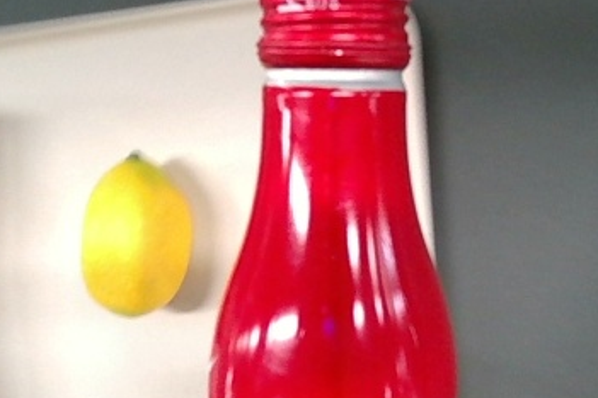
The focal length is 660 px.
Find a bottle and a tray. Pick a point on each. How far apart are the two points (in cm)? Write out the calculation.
Bottle: at (333, 375), depth ≈ 10.5 cm
Tray: at (82, 392), depth ≈ 39.8 cm
Difference across the image ≈ 18.4 cm
Depth difference = 39.8 − 10.5 = 29.3 cm
Straight-line distance = √(difference across the image² + depth difference²) = √(18.4² + 29.3²) = 34.6 cm
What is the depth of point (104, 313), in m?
0.391
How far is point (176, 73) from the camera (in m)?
0.371
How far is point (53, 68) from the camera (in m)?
0.386
